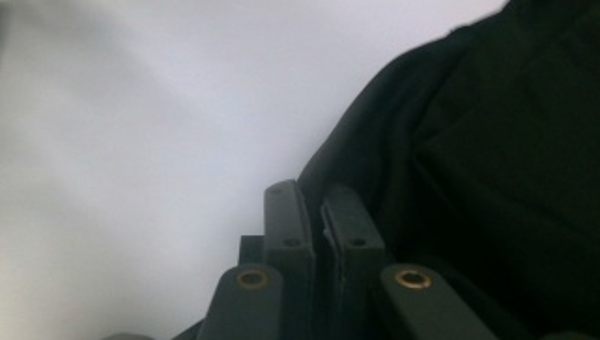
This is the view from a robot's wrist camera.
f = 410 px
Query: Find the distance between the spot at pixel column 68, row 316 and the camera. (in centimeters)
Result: 10.7
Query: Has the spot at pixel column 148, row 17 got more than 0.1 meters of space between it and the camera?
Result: yes
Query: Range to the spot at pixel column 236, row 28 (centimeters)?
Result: 17.2
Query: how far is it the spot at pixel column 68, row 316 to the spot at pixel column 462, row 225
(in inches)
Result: 4.7
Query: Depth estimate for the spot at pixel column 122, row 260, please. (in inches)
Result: 4.6
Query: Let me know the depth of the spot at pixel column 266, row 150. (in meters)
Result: 0.139
